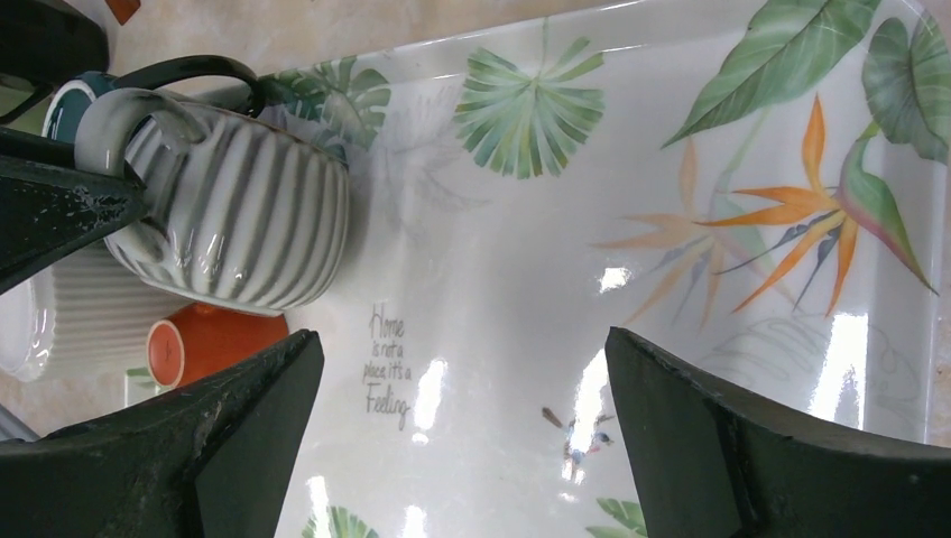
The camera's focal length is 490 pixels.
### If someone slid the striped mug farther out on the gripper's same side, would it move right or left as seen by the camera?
Left.

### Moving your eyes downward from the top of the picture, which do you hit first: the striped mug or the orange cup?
The striped mug.

